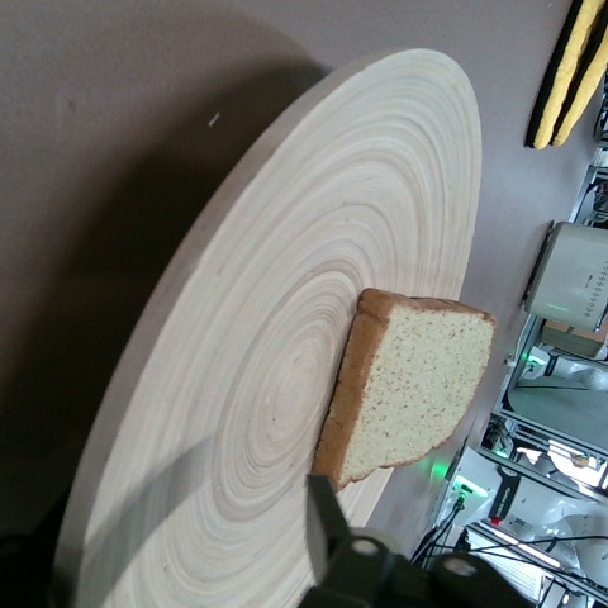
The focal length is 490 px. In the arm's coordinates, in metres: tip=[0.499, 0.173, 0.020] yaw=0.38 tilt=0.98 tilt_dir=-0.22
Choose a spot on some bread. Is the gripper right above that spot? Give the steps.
Bread: at (417, 388)
Where the gripper would land: (184, 480)
Offset right in the image ≈ 0.163 m
Offset up in the image ≈ -0.059 m, after correcting for the viewing angle (in raw pixels, the point is above the landing spot)
Image right, in the arm's axes = (cos(yaw), sin(yaw)) = (cos(0.38), sin(0.38)) = (0.929, 0.371)
Image up, in the arm's axes = (-sin(yaw), cos(yaw)) = (-0.371, 0.929)
Move = offset right × image right + offset up × image up = 0.163 × (0.929, 0.371) + (-0.059) × (-0.371, 0.929) = (0.173, 0.006) m
New position = tip + move = (0.499, 0.173) + (0.173, 0.006) = (0.672, 0.179) m
Length of the move = √(0.173² + 0.006²) = 0.173 m
Lined up (within 0.02 m)? 0.173 ≥ 0.02, so no
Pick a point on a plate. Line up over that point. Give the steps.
Plate: at (246, 366)
Where the gripper would land: (184, 480)
Offset right in the image ≈ 0.039 m
Offset up in the image ≈ 0.023 m
Image right, in the arm's axes = (cos(yaw), sin(yaw)) = (cos(0.38), sin(0.38)) = (0.929, 0.371)
Image up, in the arm's axes = (-sin(yaw), cos(yaw)) = (-0.371, 0.929)
Move = offset right × image right + offset up × image up = 0.039 × (0.929, 0.371) + 0.023 × (-0.371, 0.929) = (0.028, 0.036) m
New position = tip + move = (0.499, 0.173) + (0.028, 0.036) = (0.527, 0.209) m
Length of the move = √(0.028² + 0.036²) = 0.046 m
Lined up before moving (within 0.02 m)? 0.046 ≥ 0.02, so no
